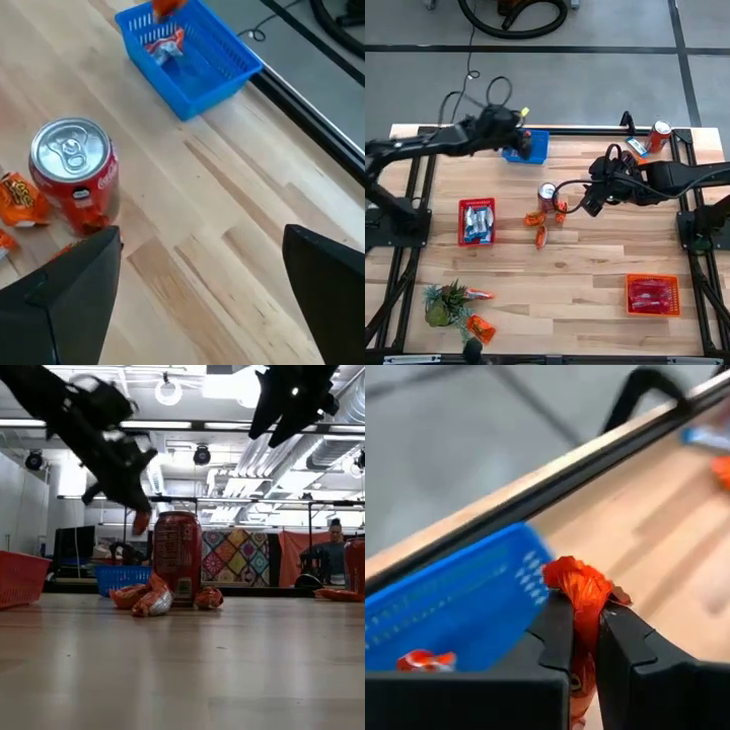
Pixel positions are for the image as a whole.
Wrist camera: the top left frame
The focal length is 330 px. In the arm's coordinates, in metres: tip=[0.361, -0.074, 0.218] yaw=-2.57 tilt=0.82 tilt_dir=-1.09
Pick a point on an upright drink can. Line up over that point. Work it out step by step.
Upright drink can: pixel (74, 174)
Spot straight below the gripper: (164, 308)
Error right in the image: about -0.071 m
Error up in the image: about 0.074 m
Image right, in the arm's axes = (cos(yaw), sin(yaw)) = (cos(-2.57), sin(-2.57)) = (-0.841, -0.541)
Image up, in the arm's axes = (-sin(yaw), cos(yaw)) = (0.541, -0.841)
Move = error right * image right + error up * image up = -0.071 * (-0.841, -0.541) + 0.074 * (0.541, -0.841) = (0.100, -0.024) m
Target = tip + move = (0.361, -0.074) + (0.100, -0.024) = (0.461, -0.098) m
Distance to move = sqrt(0.100^2 + (-0.024)^2) = 0.103 m
Lined up before the move (within 0.02 m)? 0.103 >= 0.02, so no
